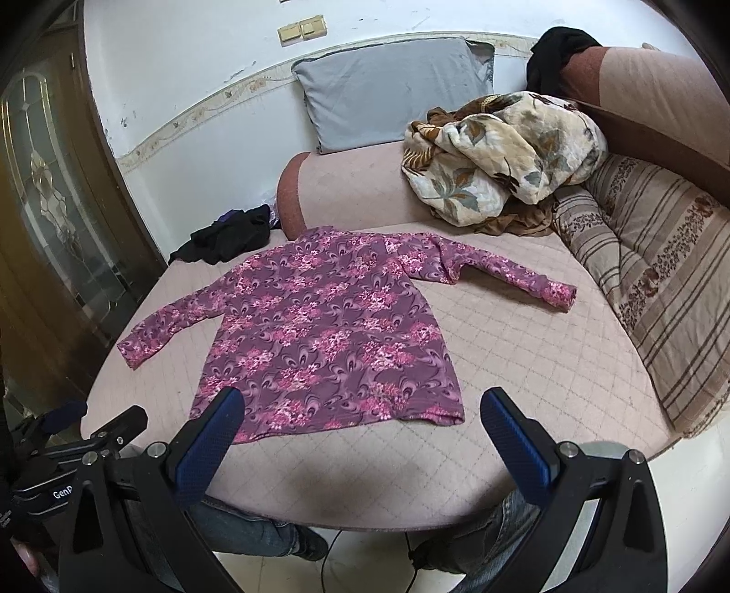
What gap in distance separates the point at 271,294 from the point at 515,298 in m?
0.491

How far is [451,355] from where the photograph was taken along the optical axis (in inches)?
15.46

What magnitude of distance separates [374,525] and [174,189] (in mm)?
1460

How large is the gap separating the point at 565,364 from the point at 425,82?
2.732 ft

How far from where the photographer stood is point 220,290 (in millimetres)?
626

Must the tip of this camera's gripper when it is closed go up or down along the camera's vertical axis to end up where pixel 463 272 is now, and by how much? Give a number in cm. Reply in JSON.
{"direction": "up", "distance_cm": 10.1}

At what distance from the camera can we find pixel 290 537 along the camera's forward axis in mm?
420

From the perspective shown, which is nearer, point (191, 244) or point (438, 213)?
point (438, 213)

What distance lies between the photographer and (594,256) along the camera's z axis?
419 millimetres

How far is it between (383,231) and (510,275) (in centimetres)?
41.3

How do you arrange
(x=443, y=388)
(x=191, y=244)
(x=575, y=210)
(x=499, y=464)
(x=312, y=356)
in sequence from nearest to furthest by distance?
(x=499, y=464), (x=443, y=388), (x=312, y=356), (x=575, y=210), (x=191, y=244)

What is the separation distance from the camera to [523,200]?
505 mm

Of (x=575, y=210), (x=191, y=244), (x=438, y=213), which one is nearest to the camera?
(x=575, y=210)

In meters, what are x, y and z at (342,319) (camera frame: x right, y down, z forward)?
(-0.036, 0.026, 0.495)

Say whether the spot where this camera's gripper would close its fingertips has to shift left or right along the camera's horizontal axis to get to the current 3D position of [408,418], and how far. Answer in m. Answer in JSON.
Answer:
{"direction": "right", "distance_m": 0.053}

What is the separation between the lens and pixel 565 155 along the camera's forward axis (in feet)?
1.397

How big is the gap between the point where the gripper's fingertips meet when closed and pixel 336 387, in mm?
270

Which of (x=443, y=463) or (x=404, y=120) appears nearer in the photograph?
(x=443, y=463)

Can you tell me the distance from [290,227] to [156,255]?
91.0 centimetres

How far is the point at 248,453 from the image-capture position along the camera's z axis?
13.02 inches

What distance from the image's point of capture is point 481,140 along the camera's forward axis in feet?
1.616

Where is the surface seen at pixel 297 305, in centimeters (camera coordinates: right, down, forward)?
(-12.9, 0.2, 54.6)

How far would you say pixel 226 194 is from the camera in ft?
3.484

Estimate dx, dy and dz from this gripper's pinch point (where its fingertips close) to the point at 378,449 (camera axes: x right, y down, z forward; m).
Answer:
(0.018, 0.140, 0.181)

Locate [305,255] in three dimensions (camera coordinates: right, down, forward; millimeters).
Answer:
(-139, -119, 661)

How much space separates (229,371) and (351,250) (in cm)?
36.3

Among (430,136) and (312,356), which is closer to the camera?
(312,356)
